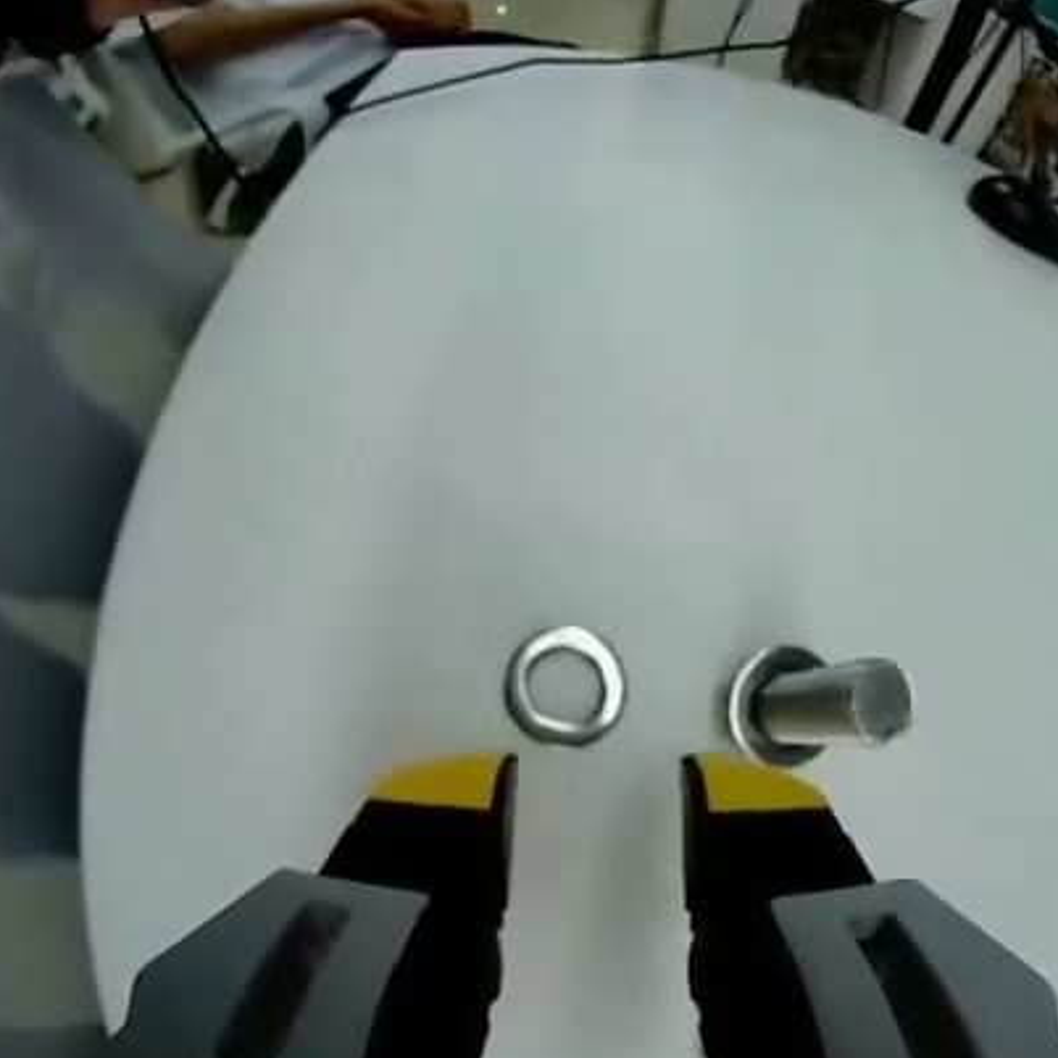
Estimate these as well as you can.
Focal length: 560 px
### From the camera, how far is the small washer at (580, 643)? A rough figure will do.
16cm

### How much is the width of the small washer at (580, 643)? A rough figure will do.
3cm

